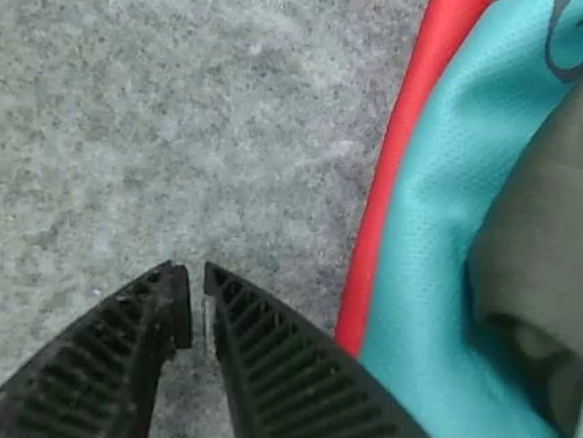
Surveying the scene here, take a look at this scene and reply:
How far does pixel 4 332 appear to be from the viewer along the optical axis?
0.124 meters

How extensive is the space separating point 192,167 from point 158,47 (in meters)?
0.027

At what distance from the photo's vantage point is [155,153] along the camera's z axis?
0.132 m

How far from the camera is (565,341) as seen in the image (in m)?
0.098

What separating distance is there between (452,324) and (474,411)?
0.015 metres

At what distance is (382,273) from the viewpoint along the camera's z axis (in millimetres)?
122

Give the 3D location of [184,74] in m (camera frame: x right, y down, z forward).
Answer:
(-0.024, -0.032, 0.134)

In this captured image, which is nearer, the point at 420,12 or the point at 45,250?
the point at 45,250

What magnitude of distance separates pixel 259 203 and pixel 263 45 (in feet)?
0.118

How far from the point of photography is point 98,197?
129mm

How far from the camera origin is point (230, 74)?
0.450 ft

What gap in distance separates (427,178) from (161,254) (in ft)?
0.188

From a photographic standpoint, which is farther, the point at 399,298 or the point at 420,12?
the point at 420,12

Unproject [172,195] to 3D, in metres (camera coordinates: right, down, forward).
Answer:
(-0.026, -0.005, 0.133)

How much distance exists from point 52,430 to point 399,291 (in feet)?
0.211

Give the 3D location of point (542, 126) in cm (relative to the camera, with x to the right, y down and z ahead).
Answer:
(5.0, -1.9, 13.0)

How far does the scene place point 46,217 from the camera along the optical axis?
0.414 ft

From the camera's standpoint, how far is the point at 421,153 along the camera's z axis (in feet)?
0.413

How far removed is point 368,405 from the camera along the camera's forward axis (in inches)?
3.61

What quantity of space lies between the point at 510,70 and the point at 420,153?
0.082 ft

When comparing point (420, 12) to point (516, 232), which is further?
point (420, 12)
